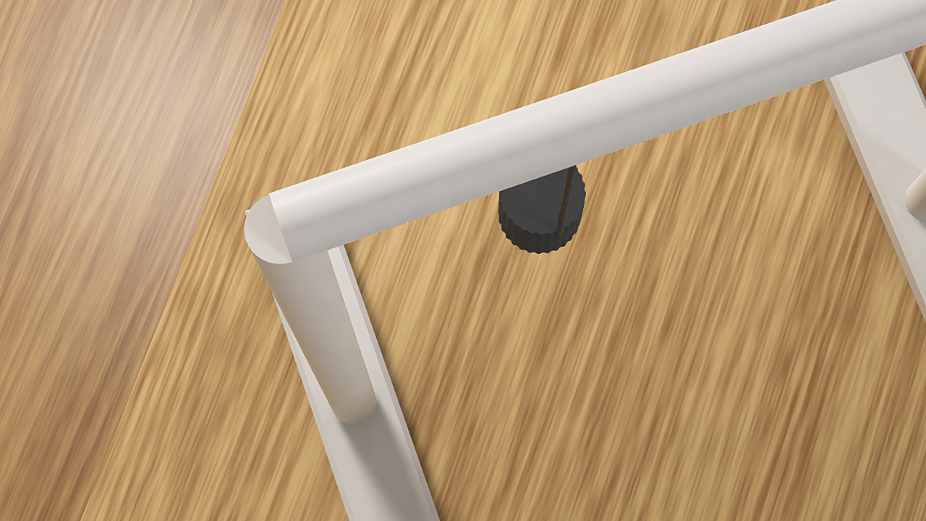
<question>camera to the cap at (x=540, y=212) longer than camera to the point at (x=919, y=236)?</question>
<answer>No.</answer>
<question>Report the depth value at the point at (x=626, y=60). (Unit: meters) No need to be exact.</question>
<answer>0.68</answer>
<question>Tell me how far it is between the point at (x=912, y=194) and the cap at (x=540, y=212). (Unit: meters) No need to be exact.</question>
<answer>0.20</answer>
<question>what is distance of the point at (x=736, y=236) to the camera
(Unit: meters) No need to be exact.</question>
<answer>0.67</answer>
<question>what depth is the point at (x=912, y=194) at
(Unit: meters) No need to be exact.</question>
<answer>0.65</answer>
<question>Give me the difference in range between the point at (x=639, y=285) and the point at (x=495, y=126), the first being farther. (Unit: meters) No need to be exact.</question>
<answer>0.27</answer>
